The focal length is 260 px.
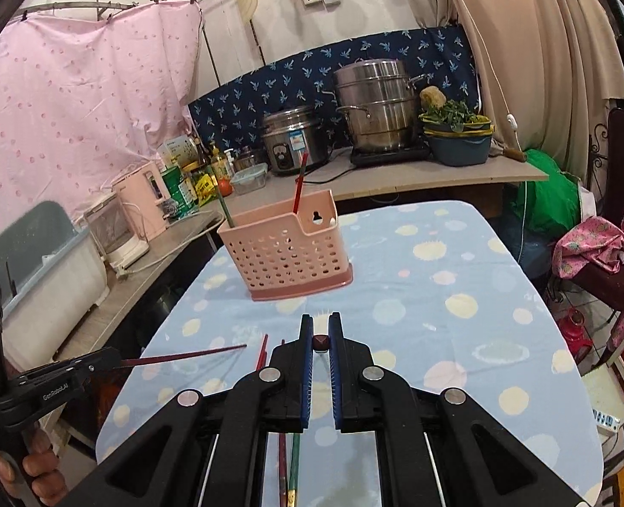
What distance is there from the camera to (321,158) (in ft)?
3.37

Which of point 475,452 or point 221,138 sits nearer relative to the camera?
point 475,452

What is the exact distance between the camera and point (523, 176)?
546mm

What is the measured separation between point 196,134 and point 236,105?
308mm

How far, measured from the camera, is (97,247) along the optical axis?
0.66 metres

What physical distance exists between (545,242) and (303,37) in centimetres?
141.8

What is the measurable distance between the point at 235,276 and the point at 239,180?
1.712 feet

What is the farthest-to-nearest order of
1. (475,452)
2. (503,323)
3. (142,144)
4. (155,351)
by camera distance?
(142,144), (155,351), (503,323), (475,452)

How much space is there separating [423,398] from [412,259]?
1.298ft

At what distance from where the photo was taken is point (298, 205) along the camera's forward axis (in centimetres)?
42.0

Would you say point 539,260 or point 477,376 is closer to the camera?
point 477,376

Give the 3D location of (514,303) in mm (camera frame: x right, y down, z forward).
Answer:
(276, 68, 278)

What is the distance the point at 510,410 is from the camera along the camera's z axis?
6.76 inches

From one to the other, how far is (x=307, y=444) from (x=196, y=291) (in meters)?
0.44

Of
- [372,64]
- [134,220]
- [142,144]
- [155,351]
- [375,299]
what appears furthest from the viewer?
[142,144]

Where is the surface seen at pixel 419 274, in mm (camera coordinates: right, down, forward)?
(170, 33, 393)

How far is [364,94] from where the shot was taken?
0.72m

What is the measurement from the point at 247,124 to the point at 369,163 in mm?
739

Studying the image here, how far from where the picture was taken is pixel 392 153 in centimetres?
80.9

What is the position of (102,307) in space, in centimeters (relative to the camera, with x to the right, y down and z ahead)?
(-51.2, 12.9, 48.1)

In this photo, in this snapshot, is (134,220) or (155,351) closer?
(155,351)

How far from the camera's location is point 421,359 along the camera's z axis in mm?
269

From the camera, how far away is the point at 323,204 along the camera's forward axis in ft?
1.37
